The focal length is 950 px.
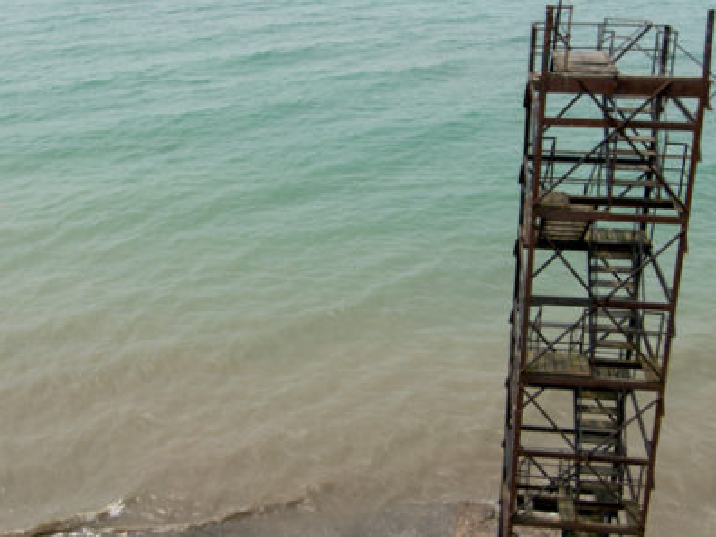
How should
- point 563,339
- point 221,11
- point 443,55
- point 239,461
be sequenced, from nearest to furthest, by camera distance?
point 563,339 < point 239,461 < point 443,55 < point 221,11

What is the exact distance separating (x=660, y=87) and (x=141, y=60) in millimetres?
49684

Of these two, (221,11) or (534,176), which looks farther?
(221,11)

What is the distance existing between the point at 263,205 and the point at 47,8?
43.6m

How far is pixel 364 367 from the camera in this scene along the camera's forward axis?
29092 mm

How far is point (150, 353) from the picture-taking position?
29697 millimetres

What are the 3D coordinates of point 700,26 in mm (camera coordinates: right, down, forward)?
(25224, -17867, 67930)

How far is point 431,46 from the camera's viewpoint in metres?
61.8

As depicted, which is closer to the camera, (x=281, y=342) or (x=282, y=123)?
(x=281, y=342)

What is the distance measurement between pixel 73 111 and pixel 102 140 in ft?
16.4

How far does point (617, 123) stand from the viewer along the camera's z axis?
13.4m

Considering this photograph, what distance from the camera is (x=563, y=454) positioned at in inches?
622

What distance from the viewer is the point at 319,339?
30.5 meters

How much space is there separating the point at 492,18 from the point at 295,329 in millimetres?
46881

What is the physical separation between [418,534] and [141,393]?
9488 millimetres

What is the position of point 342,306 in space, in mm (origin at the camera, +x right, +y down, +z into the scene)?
(-489, 1183, 31925)

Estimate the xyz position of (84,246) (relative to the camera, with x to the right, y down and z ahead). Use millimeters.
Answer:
(-10091, -891, 35549)

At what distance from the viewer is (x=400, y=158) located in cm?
4317

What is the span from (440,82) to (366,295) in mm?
24458

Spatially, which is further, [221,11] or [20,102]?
[221,11]

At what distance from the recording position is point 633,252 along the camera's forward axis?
15.6 m

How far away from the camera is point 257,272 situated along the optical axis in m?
34.2

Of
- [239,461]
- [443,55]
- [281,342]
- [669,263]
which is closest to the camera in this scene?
[239,461]
